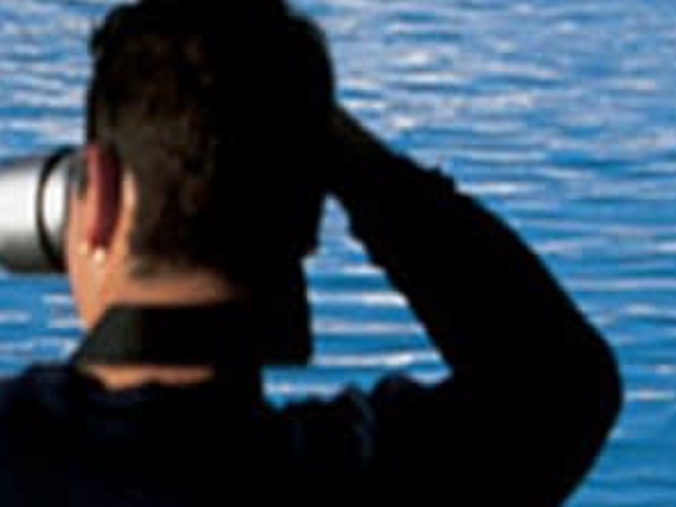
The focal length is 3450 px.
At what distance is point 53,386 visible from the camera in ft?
8.58

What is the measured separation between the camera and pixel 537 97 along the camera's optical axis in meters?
24.0

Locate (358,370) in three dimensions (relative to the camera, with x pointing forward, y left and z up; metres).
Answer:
(14.42, -0.09, -0.49)

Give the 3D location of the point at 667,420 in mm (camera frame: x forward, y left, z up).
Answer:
(13824, -1327, -672)

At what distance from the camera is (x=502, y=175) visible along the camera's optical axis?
20196mm

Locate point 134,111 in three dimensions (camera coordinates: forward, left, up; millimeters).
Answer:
(2588, 152, 106)

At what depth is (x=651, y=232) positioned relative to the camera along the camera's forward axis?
1824cm

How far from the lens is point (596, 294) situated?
16503mm

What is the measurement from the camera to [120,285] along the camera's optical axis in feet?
8.65

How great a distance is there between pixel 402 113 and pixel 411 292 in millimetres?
20165

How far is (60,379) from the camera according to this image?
2.62m

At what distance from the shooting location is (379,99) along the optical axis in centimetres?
2349

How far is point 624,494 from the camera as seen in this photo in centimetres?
1257
